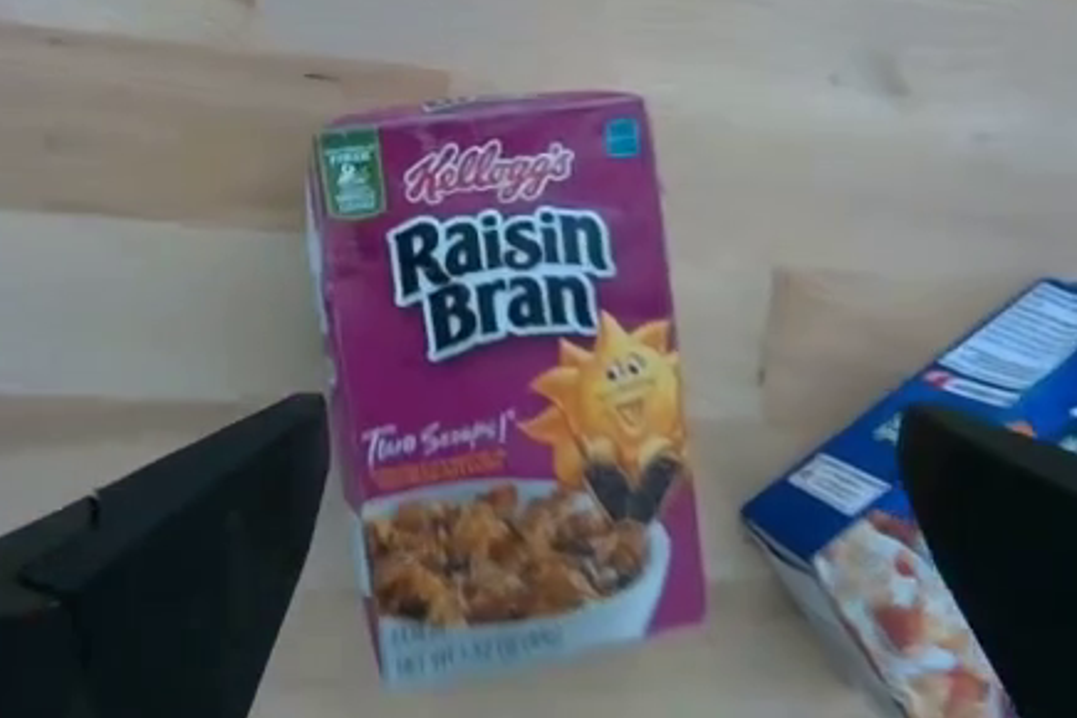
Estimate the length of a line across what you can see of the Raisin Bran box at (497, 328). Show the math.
Actual size ≈ 11.9 cm
Endpoints: (469, 102), (538, 655)
Apparent size = √((538 - 469)² + (655 - 102)²) = 557 px
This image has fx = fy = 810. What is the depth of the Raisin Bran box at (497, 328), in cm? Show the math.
Depth = focal length × actual size / apparent size = 810 × 11.9 / 557 = 17.3 cm
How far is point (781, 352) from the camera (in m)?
0.226
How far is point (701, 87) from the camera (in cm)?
21.6
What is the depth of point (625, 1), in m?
0.210
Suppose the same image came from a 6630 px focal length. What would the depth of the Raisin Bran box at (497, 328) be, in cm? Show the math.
Depth = focal length × actual size / apparent size = 6630 × 11.9 / 557 = 141.6 cm
